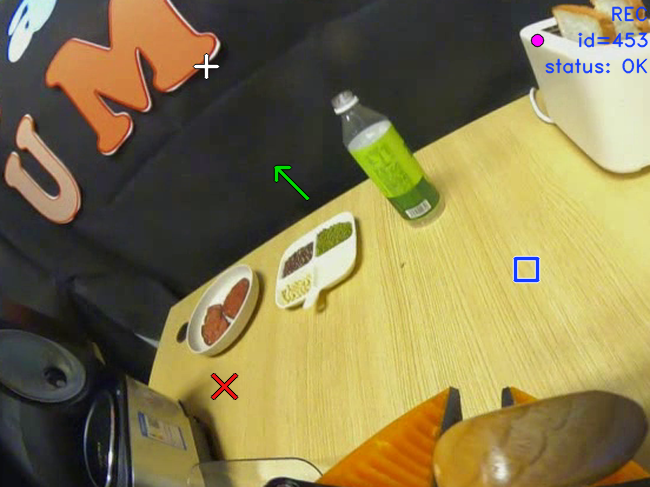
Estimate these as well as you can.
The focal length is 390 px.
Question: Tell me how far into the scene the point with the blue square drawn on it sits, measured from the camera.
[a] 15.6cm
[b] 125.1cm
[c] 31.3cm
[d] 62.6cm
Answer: c

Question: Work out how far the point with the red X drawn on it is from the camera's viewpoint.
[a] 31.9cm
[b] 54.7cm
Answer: b

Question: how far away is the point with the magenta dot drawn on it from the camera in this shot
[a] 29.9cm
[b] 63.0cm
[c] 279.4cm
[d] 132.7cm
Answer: a

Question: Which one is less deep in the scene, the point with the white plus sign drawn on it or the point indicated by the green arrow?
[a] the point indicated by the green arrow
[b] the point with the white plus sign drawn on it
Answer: b

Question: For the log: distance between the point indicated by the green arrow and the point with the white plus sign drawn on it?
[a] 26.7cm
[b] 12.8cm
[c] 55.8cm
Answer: a

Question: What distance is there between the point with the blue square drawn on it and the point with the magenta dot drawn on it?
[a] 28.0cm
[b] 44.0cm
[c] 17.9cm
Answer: a

